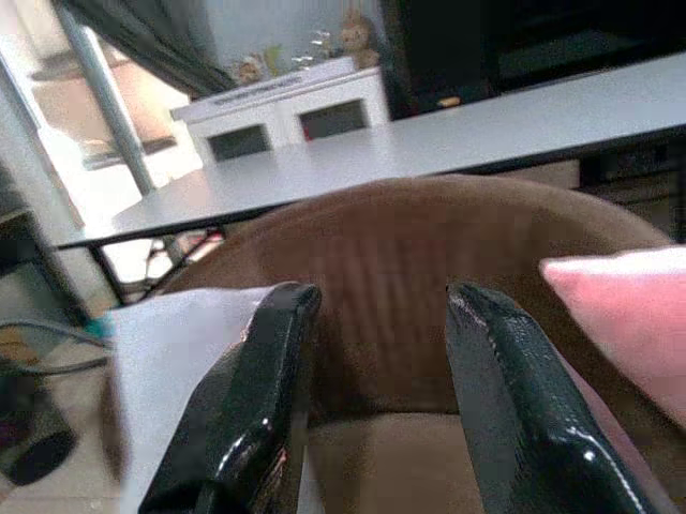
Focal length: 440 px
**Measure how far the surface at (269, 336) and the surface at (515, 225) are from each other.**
approx. 61.1 centimetres

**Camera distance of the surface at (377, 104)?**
approx. 137.2 centimetres

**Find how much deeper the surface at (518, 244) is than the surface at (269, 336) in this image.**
approx. 54.6 centimetres

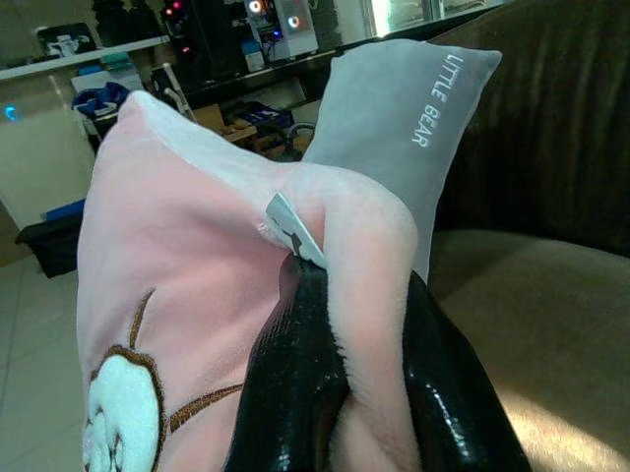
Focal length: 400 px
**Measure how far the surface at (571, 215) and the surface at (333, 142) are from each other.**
approx. 35.8 centimetres

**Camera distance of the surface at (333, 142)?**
approx. 54.3 centimetres

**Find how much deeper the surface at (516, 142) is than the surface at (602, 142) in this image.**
approx. 8.1 centimetres

